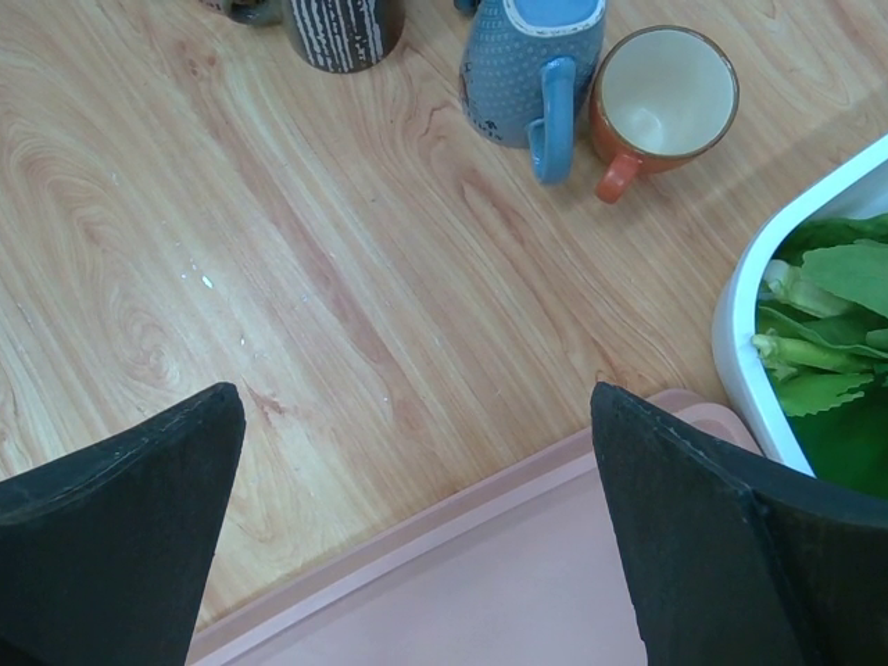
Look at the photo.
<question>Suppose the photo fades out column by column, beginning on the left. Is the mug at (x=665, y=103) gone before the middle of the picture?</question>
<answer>no</answer>
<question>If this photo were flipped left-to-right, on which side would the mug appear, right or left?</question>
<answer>left</answer>
